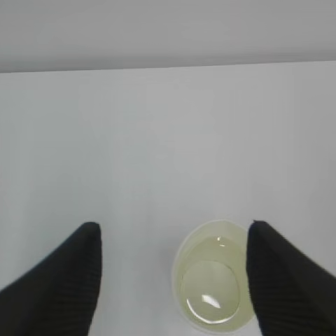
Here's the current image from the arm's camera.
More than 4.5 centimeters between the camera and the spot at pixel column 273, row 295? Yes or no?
Yes.

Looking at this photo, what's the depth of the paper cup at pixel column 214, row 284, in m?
Depth: 0.325 meters.

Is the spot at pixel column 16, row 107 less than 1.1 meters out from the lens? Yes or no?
Yes.

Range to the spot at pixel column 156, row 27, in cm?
It's 44.2 centimeters away.

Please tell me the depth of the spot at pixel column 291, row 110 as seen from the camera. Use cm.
Close to 43.9 centimeters.

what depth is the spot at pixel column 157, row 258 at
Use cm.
Close to 33.8 centimeters.

